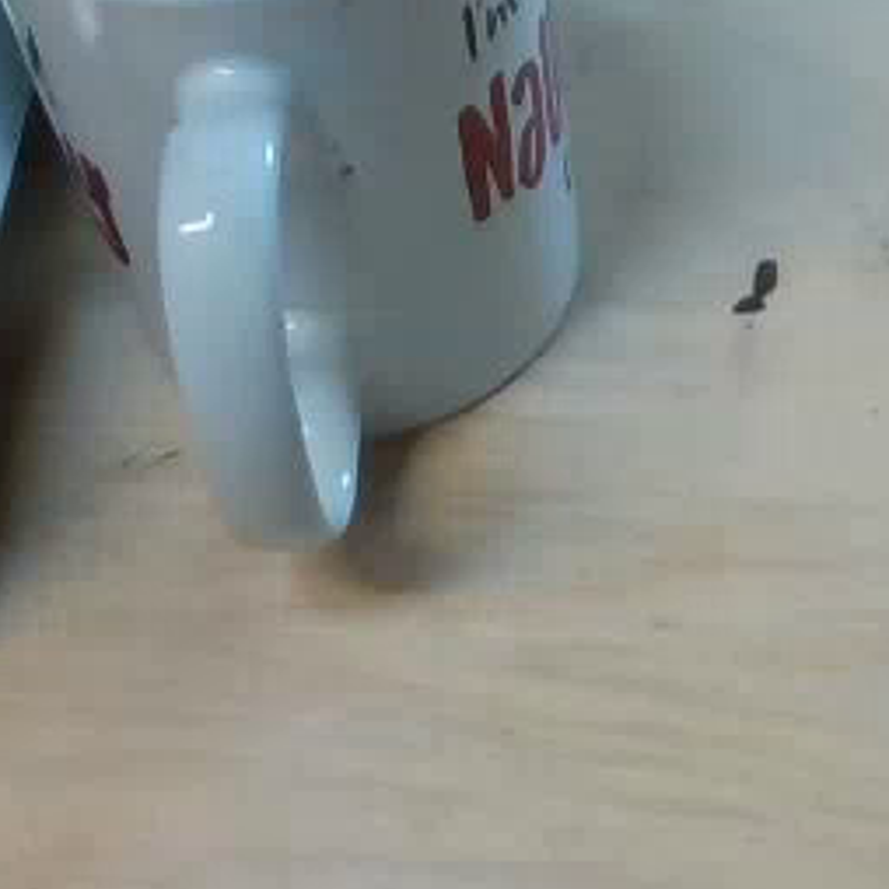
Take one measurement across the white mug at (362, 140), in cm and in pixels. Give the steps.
Actual size ≈ 7.5 cm
Edges: (81, 182), (562, 111)
Size in the image = √((562 - 81)² + (182 - 111)²) = 486 px
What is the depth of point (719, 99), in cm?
39.8
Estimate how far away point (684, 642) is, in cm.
33.2
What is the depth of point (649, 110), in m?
0.398
